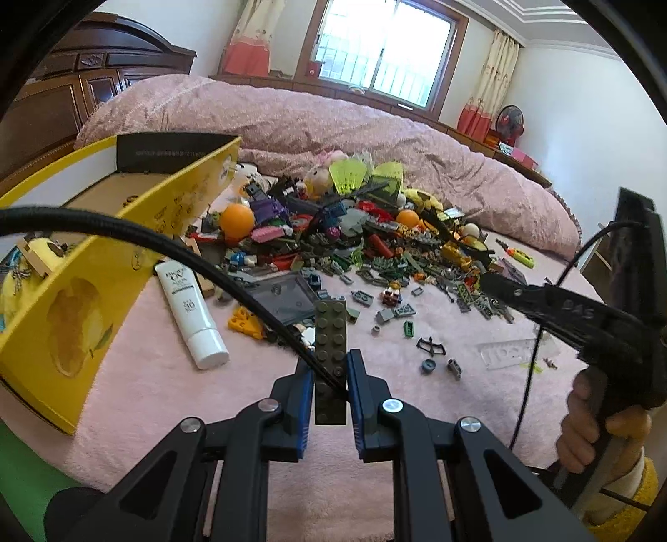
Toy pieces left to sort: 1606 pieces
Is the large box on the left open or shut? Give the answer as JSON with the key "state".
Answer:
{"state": "open"}
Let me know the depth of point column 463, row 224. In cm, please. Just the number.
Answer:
53.5
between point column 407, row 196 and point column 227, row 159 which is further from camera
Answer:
point column 407, row 196
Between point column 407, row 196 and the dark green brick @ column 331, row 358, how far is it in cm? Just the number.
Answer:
40.9
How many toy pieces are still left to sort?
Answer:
There are 1606 pieces left to sort.
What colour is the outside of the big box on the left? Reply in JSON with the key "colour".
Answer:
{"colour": "yellow"}
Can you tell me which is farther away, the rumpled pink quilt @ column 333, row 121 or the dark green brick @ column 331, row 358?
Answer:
rumpled pink quilt
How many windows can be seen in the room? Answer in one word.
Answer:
One
